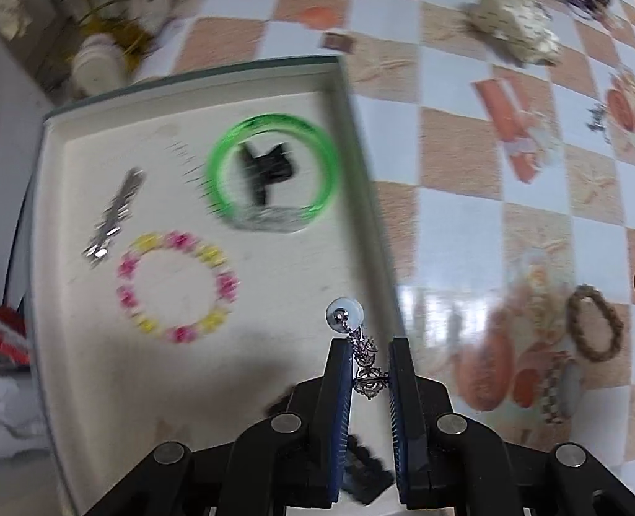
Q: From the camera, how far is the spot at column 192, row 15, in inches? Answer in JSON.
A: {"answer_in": 10.6}
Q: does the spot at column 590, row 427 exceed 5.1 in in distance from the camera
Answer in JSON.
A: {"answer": true}
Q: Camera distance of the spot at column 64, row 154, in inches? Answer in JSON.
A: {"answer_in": 9.1}
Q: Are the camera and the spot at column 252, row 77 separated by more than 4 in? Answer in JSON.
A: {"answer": true}
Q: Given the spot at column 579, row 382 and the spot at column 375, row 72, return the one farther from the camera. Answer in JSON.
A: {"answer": "spot at column 375, row 72"}
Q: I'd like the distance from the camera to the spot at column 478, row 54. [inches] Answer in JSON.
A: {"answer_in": 10.9}
